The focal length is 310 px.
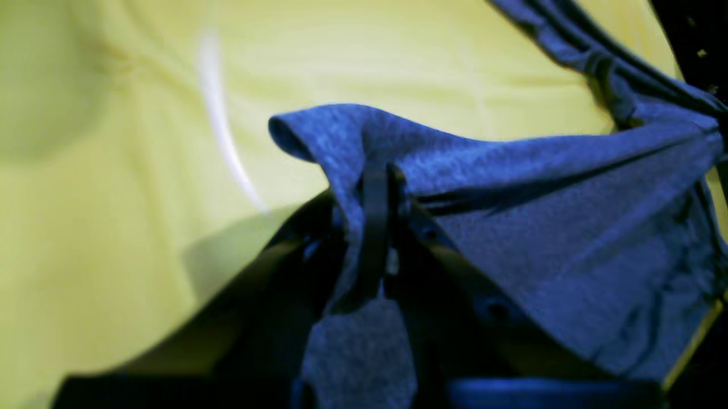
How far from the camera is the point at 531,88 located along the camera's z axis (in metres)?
0.340

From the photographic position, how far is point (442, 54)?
29.6cm

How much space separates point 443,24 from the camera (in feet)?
1.016

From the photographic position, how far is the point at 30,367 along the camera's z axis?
0.130 meters

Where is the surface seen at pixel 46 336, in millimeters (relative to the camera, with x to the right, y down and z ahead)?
(-144, 57, 134)

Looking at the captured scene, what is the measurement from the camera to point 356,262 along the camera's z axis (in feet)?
0.314

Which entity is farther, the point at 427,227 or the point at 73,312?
the point at 73,312

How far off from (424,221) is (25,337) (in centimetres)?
17.9

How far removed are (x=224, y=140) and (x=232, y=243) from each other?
0.064 meters

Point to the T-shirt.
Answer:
(569,216)

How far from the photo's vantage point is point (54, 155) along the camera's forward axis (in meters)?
0.153

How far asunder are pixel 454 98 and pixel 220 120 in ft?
0.658

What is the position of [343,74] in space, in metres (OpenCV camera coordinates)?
(-0.021, -0.105, 0.242)

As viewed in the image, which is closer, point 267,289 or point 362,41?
point 267,289

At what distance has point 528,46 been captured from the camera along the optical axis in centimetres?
36.2

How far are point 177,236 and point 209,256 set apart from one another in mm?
20

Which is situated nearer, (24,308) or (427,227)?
(427,227)

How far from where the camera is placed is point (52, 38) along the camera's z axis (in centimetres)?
16.5
